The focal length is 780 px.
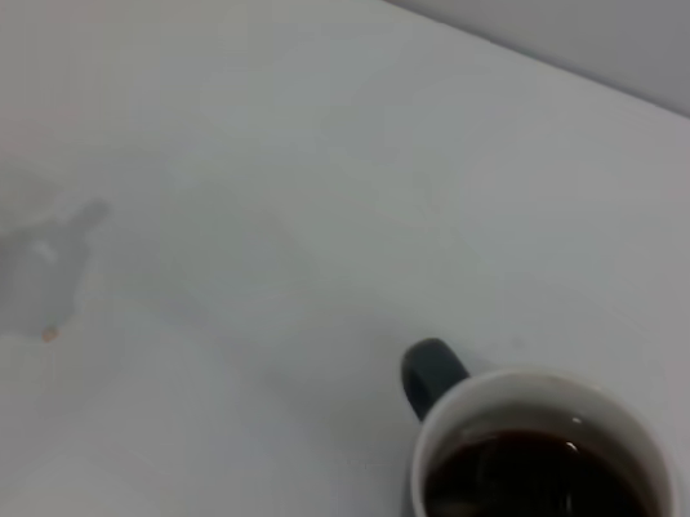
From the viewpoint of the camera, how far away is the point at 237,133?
47.1cm

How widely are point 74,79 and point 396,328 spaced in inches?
11.63

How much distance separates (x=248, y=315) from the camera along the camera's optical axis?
0.388 meters

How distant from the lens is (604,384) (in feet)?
1.135

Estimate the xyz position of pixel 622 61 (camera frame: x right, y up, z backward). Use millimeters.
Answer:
(154, 110, -438)

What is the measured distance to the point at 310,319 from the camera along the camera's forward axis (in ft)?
1.255

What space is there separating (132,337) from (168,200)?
91 mm

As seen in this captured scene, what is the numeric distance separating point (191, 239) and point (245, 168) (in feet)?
0.187

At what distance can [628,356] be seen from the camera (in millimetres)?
354

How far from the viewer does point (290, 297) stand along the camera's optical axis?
392mm

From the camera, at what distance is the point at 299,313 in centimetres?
38.5

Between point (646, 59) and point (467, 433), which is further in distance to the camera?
point (646, 59)

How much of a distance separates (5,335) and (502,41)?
334 mm

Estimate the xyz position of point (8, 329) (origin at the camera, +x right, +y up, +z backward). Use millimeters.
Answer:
(-172, -36, -400)

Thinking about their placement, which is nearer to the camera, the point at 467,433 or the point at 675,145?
the point at 467,433

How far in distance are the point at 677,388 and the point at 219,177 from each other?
262mm

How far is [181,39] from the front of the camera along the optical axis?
21.07 inches

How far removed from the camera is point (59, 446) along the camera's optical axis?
356mm

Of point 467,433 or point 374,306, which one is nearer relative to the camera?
point 467,433

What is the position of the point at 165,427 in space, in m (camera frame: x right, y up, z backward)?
(-0.081, -0.077, -0.355)

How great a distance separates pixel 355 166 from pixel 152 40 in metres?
0.194
